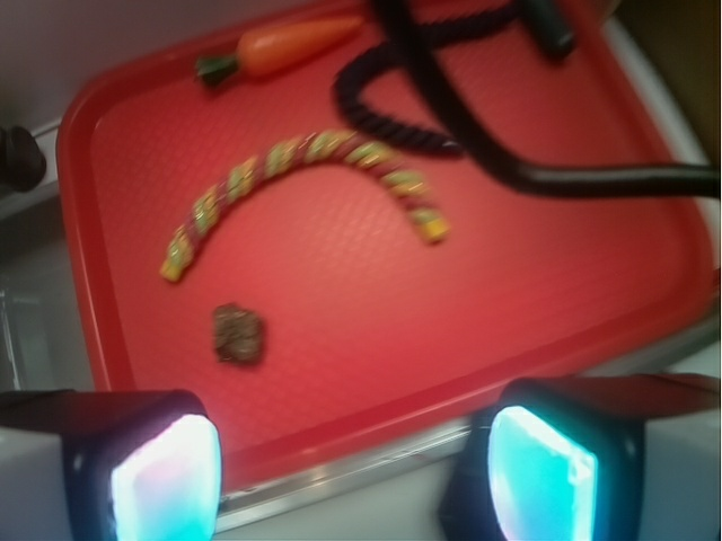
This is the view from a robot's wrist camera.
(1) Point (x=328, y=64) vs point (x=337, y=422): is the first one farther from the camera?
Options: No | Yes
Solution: Yes
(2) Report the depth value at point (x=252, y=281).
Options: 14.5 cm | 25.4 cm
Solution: 25.4 cm
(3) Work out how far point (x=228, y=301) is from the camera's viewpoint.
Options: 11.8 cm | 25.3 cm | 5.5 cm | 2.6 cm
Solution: 25.3 cm
